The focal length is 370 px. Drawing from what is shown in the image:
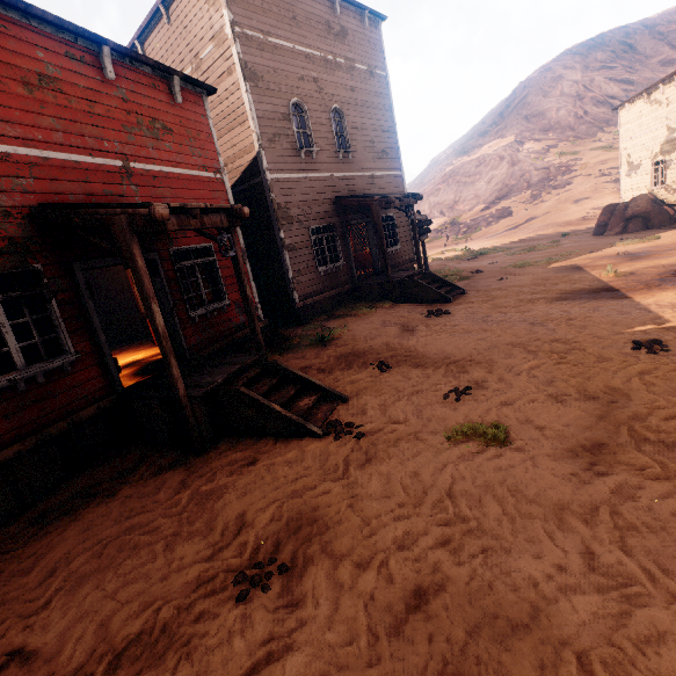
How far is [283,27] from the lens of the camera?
37.9ft

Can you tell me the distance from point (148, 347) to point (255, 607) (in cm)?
911

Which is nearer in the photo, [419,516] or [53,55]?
[419,516]

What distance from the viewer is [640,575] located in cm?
268

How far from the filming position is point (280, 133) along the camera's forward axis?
11.5 m

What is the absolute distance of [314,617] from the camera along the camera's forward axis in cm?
285

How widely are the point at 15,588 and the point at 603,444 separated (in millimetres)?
6302

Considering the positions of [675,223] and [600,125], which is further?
[600,125]

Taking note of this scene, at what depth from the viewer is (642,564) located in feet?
9.15

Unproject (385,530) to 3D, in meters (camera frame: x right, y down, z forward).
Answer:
(0.44, 1.79, 3.51)

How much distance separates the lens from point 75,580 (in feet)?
12.1

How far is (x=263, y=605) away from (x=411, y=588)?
119 cm

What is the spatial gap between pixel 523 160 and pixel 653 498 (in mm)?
53986

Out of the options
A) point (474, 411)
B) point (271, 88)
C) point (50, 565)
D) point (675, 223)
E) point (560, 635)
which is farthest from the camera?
point (675, 223)

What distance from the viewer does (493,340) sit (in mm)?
7977

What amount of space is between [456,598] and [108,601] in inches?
119

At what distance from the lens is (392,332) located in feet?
31.8

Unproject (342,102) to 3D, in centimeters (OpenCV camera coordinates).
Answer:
(16, -878, 1368)

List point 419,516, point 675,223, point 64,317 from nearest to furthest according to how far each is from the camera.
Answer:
1. point 419,516
2. point 64,317
3. point 675,223

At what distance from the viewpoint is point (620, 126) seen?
2396cm

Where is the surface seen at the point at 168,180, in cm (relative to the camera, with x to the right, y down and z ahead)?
(-370, -345, 792)

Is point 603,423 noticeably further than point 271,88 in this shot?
No

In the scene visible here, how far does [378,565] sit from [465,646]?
861mm
